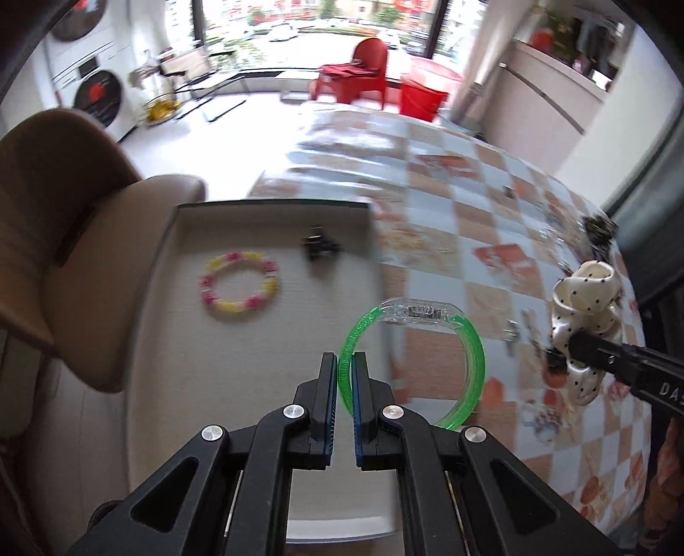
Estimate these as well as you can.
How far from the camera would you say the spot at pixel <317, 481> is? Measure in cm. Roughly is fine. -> 17 centimetres or so.
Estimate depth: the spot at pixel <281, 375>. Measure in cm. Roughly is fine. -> That's 20 centimetres.
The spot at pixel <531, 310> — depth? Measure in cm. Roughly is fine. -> Somewhere near 26 centimetres.
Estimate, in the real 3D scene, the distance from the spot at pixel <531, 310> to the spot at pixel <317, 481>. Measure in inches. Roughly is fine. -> 11 inches or so.
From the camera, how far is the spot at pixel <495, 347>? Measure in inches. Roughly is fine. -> Somewhere near 9 inches.
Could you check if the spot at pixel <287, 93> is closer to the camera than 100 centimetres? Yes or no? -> no
